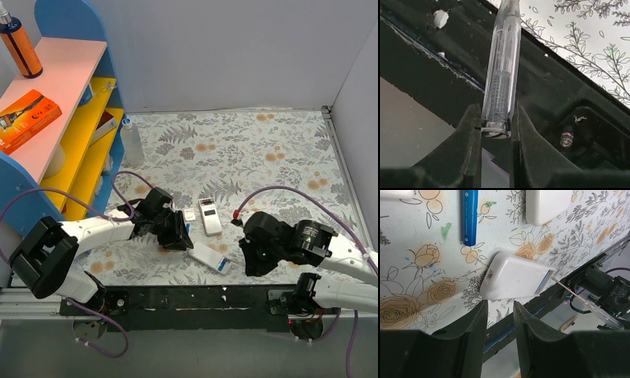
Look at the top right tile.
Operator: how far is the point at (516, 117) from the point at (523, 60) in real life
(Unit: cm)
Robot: 13.7
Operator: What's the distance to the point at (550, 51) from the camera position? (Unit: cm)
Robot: 24.8
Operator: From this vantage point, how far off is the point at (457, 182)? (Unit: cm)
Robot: 6.4
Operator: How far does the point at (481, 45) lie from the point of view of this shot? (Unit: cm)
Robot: 25.9
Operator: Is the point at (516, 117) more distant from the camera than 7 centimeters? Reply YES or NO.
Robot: YES
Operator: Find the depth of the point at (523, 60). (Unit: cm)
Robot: 25.6
